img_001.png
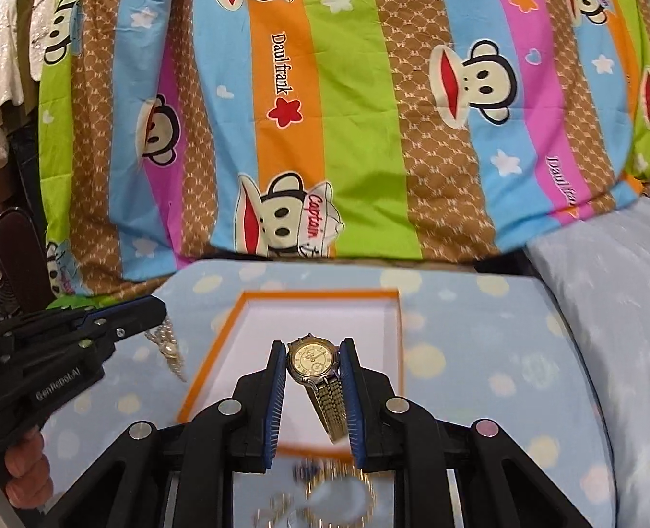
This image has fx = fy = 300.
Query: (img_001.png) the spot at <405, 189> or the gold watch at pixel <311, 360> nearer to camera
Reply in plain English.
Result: the gold watch at pixel <311, 360>
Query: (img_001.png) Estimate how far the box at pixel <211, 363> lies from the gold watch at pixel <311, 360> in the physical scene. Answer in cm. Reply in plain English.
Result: That's roughly 23.5 cm.
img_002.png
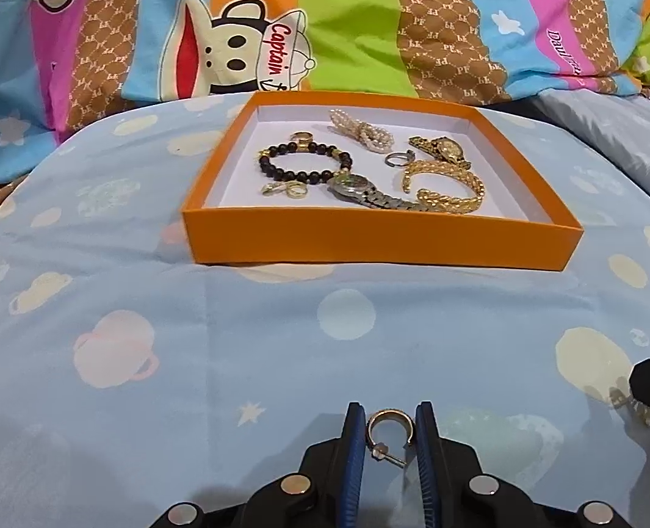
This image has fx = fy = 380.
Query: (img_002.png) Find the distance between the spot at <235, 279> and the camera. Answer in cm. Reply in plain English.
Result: Maybe 17.6 cm.
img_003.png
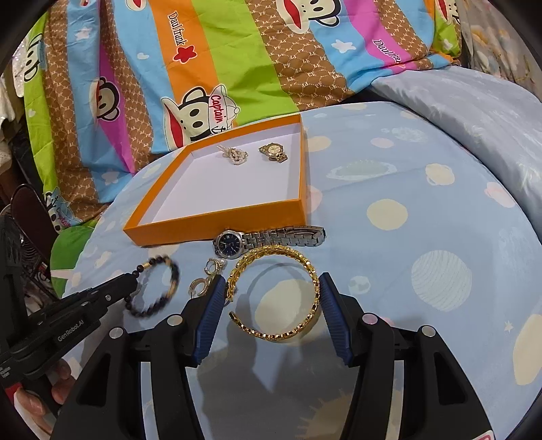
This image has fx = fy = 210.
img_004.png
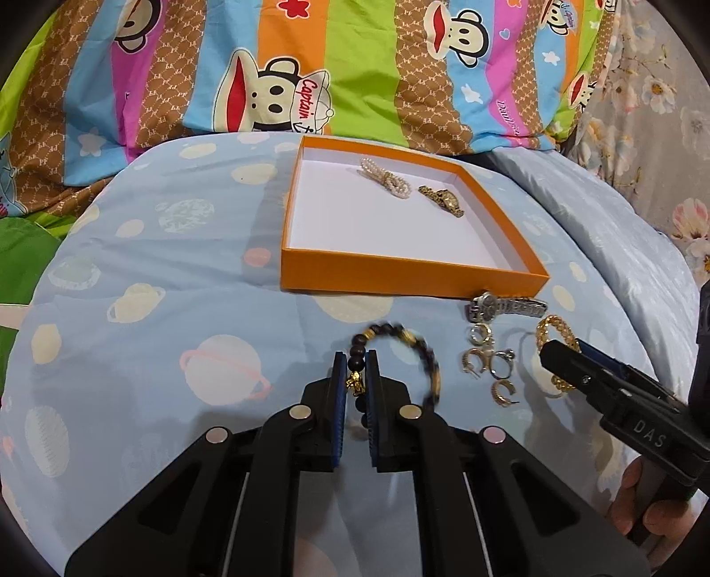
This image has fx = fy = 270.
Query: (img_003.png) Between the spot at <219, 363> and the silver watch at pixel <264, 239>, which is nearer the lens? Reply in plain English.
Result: The nearer one is the spot at <219, 363>.
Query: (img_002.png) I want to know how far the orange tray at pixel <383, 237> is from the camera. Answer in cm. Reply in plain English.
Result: Somewhere near 17.5 cm.
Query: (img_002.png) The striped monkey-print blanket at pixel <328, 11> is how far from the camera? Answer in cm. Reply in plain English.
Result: It's about 45.3 cm away.
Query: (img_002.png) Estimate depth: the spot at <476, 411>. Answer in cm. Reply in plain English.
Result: It's 12.5 cm away.
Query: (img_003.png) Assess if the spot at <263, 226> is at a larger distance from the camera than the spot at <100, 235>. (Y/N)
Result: N
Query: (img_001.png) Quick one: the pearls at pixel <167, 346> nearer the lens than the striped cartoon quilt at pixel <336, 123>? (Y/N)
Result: Y
